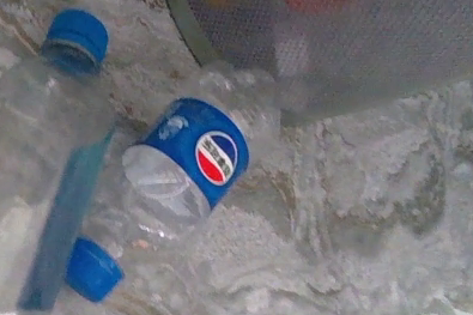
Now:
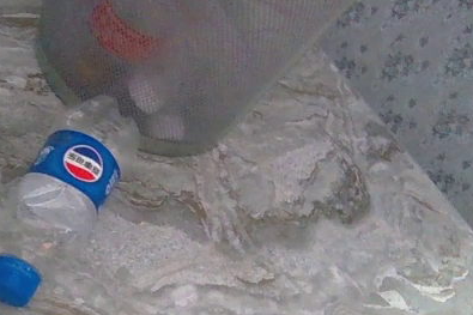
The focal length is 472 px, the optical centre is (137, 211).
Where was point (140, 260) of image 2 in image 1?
[223, 254]
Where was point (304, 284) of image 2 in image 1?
[365, 299]
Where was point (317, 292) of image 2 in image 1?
[373, 309]
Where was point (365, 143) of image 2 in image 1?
[457, 137]
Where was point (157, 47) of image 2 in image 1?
[335, 9]
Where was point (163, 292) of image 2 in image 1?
[238, 295]
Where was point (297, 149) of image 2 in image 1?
[395, 134]
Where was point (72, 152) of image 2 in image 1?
[208, 139]
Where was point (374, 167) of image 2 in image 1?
[457, 168]
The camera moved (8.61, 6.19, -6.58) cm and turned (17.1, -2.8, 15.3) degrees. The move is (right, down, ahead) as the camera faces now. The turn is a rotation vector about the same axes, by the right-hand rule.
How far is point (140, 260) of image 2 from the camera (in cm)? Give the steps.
Same point in image 1: (223, 254)
Lens distortion: small
Corrected for the turn = (223, 254) rotated by (-17.1, 2.8, -15.3) degrees = (282, 374)
Shift in x = 282 - 140 = 142 px
Pixels from centre = 282 - 137 = 145 px
Depth = (focal length · move right - pixels from centre · move ahead) / shift = (472 · 8.61 - 145 · (-6.58)) / 142 = (4063.92 - (-954.1)) / 142 = 5018.02 / 142 = 35.3 cm
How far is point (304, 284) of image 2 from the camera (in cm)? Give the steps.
Same point in image 1: (365, 299)
Lens distortion: small
Corrected for the turn = (365, 299) rotated by (-17.1, 2.8, -15.3) degrees = (453, 383)
Shift in x = 453 - 304 = 149 px
Pixels from centre = 453 - 137 = 316 px
Depth = (focal length · move right - pixels from centre · move ahead) / shift = (472 · 8.61 - 316 · (-6.58)) / 149 = (4063.92 - (-2079.28)) / 149 = 6143.2 / 149 = 41.2 cm
